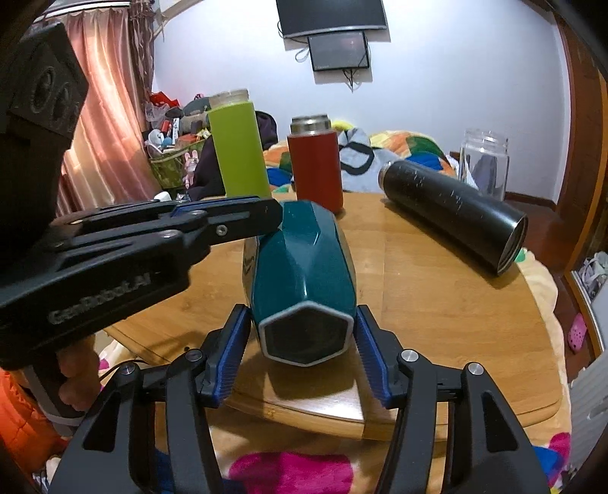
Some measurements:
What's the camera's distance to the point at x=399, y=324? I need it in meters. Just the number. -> 0.153
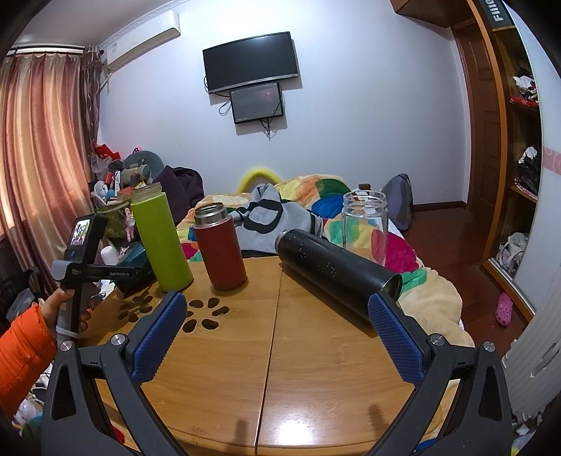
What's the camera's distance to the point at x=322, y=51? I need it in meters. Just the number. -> 1.282
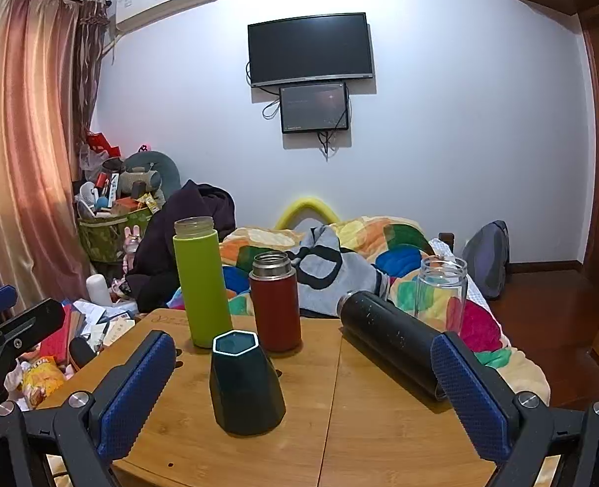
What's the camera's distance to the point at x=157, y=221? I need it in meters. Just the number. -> 1.126
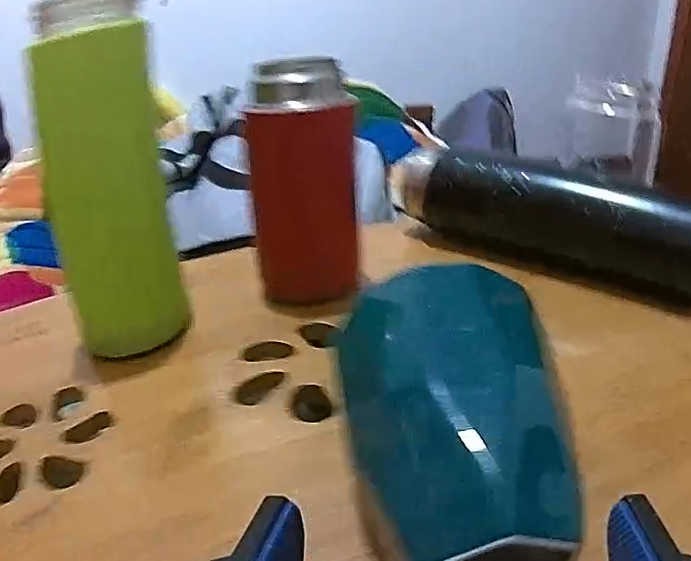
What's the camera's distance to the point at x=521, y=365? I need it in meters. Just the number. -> 0.143
